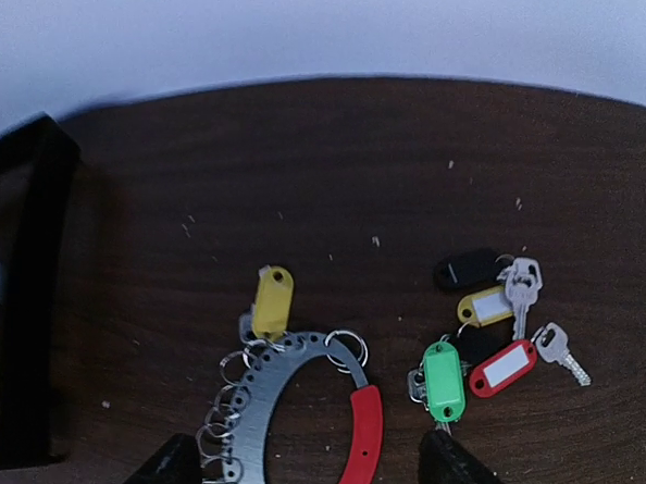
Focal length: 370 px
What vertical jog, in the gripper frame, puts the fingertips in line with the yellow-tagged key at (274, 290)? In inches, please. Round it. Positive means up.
-1
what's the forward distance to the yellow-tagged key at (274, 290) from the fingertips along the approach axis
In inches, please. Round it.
6
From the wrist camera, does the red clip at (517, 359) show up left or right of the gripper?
right
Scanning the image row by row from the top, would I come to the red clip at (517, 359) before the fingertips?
yes
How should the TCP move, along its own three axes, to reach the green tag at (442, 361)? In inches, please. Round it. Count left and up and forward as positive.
-3, -2, 4
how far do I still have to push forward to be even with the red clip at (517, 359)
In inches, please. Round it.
4
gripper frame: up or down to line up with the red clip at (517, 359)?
down
